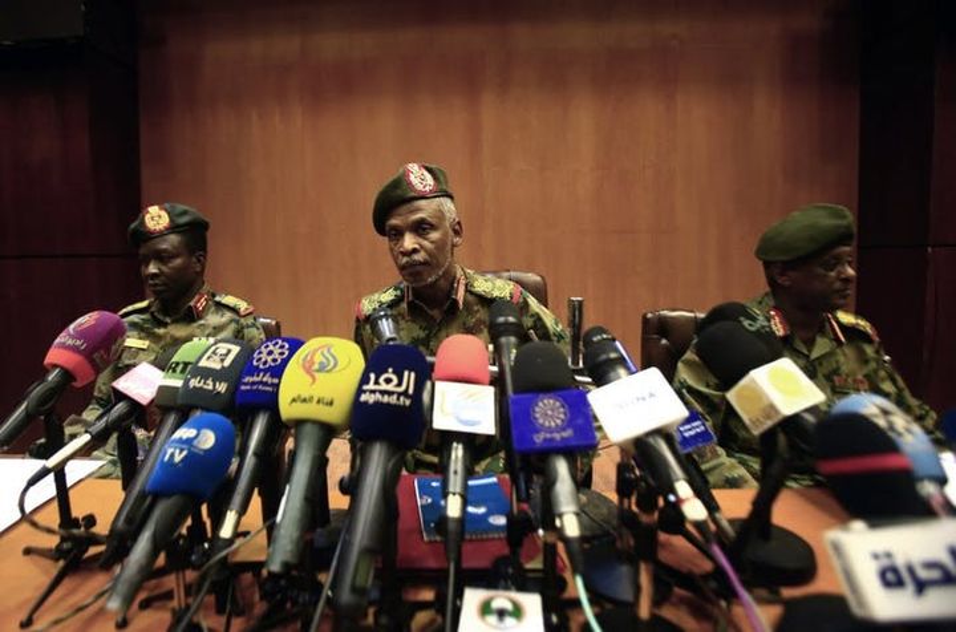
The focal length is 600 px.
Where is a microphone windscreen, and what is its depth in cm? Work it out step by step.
Pixel: (866, 468)
Edges: (821, 420), (910, 514)
Span in the image = sqrt((910 - 821)**2 + (514 - 420)**2) = 129 px
True span ~ 10.1 cm
Depth = focal length * true span / span in the image = 600 * 10.1 / 129 = 47.0 cm
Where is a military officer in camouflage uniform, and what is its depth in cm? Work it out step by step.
Pixel: (437, 280)
Edges: (402, 169), (498, 469)
Span in the image = sqrt((498 - 402)**2 + (469 - 169)**2) = 315 px
True span ~ 72.1 cm
Depth = focal length * true span / span in the image = 600 * 72.1 / 315 = 137.3 cm
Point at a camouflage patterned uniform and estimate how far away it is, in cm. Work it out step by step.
Pixel: (821, 361)
Edges: (709, 420), (884, 353)
Span in the image = sqrt((884 - 709)**2 + (420 - 353)**2) = 187 px
True span ~ 40.4 cm
Depth = focal length * true span / span in the image = 600 * 40.4 / 187 = 129.6 cm
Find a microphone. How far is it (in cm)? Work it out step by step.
Pixel: (377, 466)
Edges: (348, 615), (401, 344)
Span in the image = sqrt((401 - 348)**2 + (615 - 344)**2) = 276 px
True span ~ 26.8 cm
Depth = focal length * true span / span in the image = 600 * 26.8 / 276 = 58.3 cm
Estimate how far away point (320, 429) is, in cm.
62.9
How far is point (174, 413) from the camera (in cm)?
69.3
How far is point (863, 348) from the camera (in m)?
1.333
